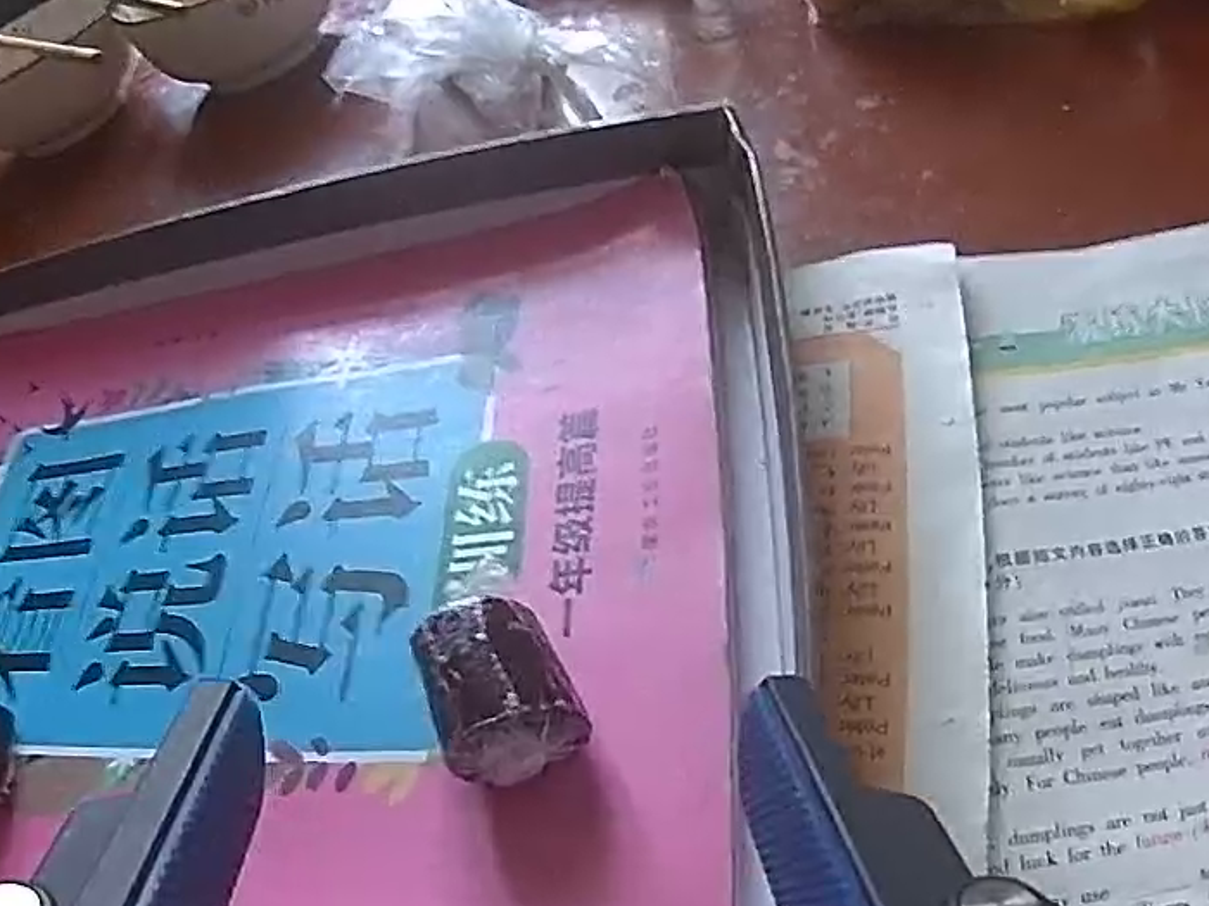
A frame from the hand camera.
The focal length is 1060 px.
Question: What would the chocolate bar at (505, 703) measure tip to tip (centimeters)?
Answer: Approximately 3.6cm

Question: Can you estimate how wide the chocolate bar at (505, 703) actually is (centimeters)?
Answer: Approximately 2.5cm

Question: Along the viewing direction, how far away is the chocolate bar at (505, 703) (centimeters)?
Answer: Approximately 18.1cm

